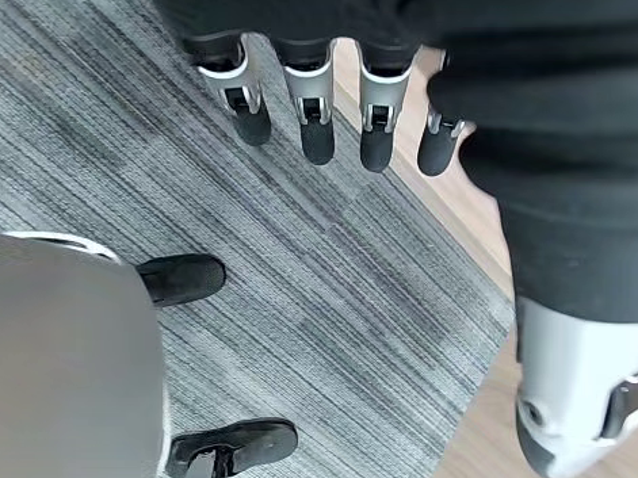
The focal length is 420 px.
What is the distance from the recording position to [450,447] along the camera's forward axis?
63.6 centimetres

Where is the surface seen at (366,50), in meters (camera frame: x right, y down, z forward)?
(0.014, -0.056, 0.130)

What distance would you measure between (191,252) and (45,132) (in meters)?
0.23

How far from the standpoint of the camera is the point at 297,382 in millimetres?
633

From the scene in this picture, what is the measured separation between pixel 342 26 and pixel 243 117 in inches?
4.00

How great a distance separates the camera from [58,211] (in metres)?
0.56

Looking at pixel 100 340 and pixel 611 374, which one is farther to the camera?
pixel 100 340

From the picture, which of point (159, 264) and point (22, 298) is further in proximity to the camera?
point (159, 264)

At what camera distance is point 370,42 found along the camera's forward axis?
0.08 m

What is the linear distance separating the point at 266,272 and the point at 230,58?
19.65 inches

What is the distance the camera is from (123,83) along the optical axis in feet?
1.88

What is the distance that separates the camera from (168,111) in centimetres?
58.6

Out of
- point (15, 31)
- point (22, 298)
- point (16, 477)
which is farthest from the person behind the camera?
point (15, 31)

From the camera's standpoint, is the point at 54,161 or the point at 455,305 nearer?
the point at 54,161

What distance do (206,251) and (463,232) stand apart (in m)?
0.39

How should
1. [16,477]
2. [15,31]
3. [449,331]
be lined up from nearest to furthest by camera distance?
[16,477], [15,31], [449,331]

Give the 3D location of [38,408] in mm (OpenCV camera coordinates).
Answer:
(-75, 46, 116)

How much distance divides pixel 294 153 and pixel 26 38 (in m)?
0.35

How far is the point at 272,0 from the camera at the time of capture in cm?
7.2

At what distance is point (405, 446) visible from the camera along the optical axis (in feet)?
2.22

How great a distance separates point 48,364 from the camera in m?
0.12

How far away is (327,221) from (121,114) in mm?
304

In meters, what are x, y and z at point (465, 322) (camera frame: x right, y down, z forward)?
(0.249, 0.143, 0.697)
